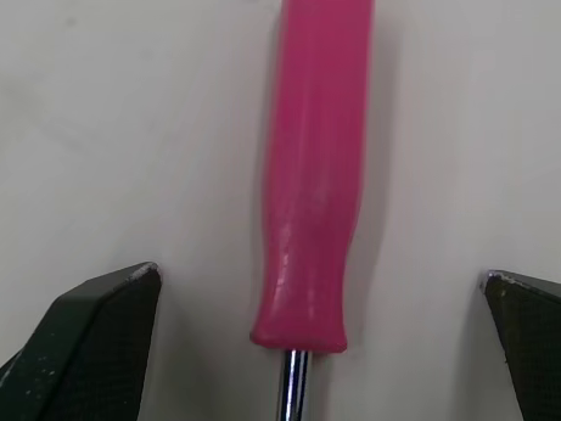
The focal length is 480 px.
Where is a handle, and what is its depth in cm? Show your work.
Position in the image: (319, 161)
Endpoints: (267, 146), (364, 156)
Apparent size = √((364 - 267)² + (156 - 146)²) = 98 px
True size ≈ 1.9 cm
Depth = focal length × true size / apparent size = 480 × 1.9 / 98 = 9.3 cm
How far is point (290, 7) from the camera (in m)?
0.098
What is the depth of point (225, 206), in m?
0.102
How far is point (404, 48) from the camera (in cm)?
11.2
